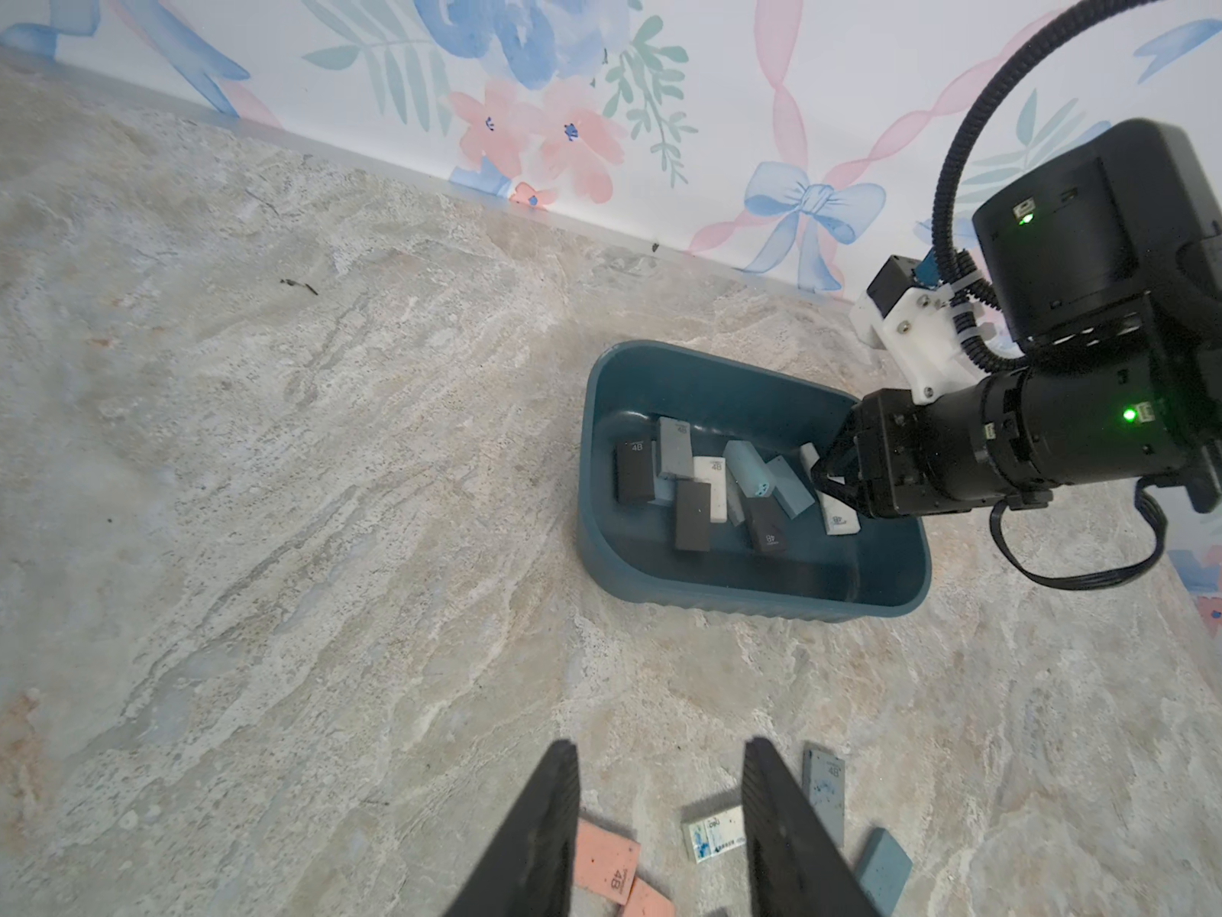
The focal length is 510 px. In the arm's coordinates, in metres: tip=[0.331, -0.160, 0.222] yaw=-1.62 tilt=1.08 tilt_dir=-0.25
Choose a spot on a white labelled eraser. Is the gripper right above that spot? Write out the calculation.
White labelled eraser: pixel (716, 831)
Where the gripper would land: (517, 796)
Offset right in the image: about 0.105 m
Offset up in the image: about -0.014 m
Image right, in the arm's axes = (cos(yaw), sin(yaw)) = (cos(-1.62), sin(-1.62)) = (-0.049, -0.999)
Image up, in the arm's axes = (-sin(yaw), cos(yaw)) = (0.999, -0.049)
Move = offset right * image right + offset up * image up = 0.105 * (-0.049, -0.999) + (-0.014) * (0.999, -0.049) = (-0.019, -0.104) m
Goal = tip + move = (0.331, -0.160) + (-0.019, -0.104) = (0.312, -0.264) m
Distance to move = sqrt((-0.019)^2 + (-0.104)^2) = 0.106 m
Lined up (within 0.02 m)? 0.106 >= 0.02, so no
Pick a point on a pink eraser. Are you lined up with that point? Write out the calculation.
Pink eraser: pixel (609, 860)
Where the gripper would land: (517, 796)
Offset right in the image: about 0.046 m
Offset up in the image: about -0.025 m
Image right, in the arm's axes = (cos(yaw), sin(yaw)) = (cos(-1.62), sin(-1.62)) = (-0.049, -0.999)
Image up, in the arm's axes = (-sin(yaw), cos(yaw)) = (0.999, -0.049)
Move = offset right * image right + offset up * image up = 0.046 * (-0.049, -0.999) + (-0.025) * (0.999, -0.049) = (-0.027, -0.045) m
Goal = tip + move = (0.331, -0.160) + (-0.027, -0.045) = (0.304, -0.205) m
Distance to move = sqrt((-0.027)^2 + (-0.045)^2) = 0.052 m
Lined up (within 0.02 m)? 0.052 >= 0.02, so no
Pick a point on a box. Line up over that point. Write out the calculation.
Box: pixel (733, 596)
Where the gripper would land: (517, 796)
Offset right in the image: about 0.093 m
Offset up in the image: about 0.087 m
Image right, in the arm's axes = (cos(yaw), sin(yaw)) = (cos(-1.62), sin(-1.62)) = (-0.049, -0.999)
Image up, in the arm's axes = (-sin(yaw), cos(yaw)) = (0.999, -0.049)
Move = offset right * image right + offset up * image up = 0.093 * (-0.049, -0.999) + 0.087 * (0.999, -0.049) = (0.082, -0.097) m
Goal = tip + move = (0.331, -0.160) + (0.082, -0.097) = (0.413, -0.257) m
Distance to move = sqrt(0.082^2 + (-0.097)^2) = 0.127 m
Lined up already (within 0.02 m)? 0.127 >= 0.02, so no
